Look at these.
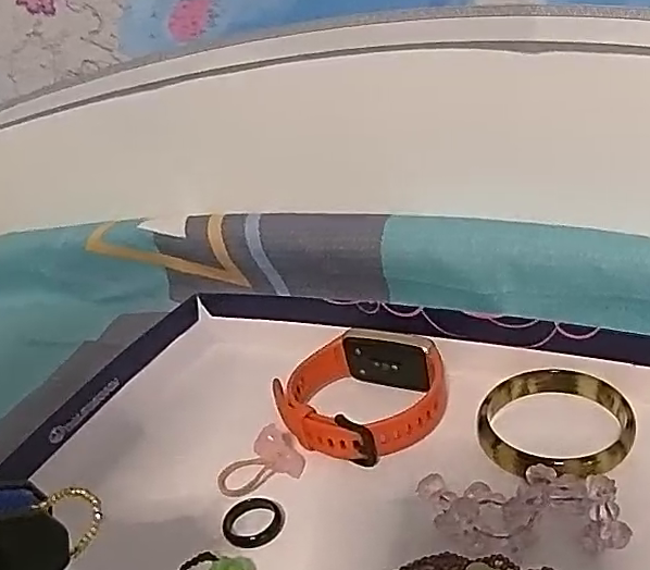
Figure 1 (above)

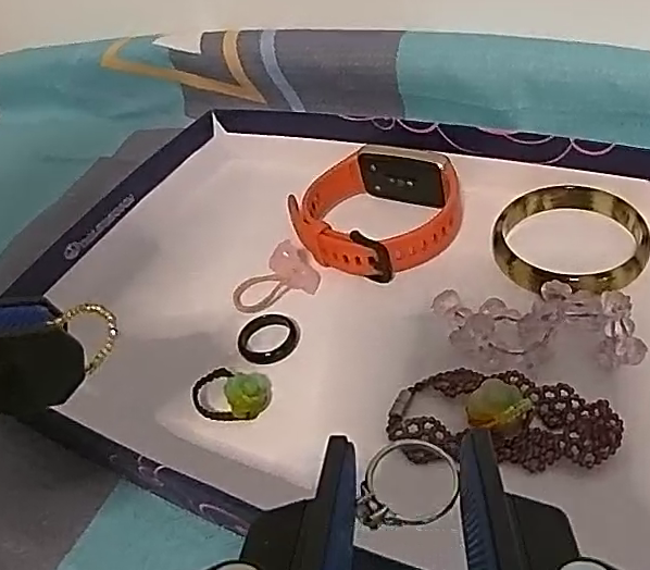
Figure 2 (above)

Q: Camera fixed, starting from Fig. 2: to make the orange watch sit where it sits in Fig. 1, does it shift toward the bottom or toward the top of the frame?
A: toward the bottom
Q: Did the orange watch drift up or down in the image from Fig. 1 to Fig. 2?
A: up
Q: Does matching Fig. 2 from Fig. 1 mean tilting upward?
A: no
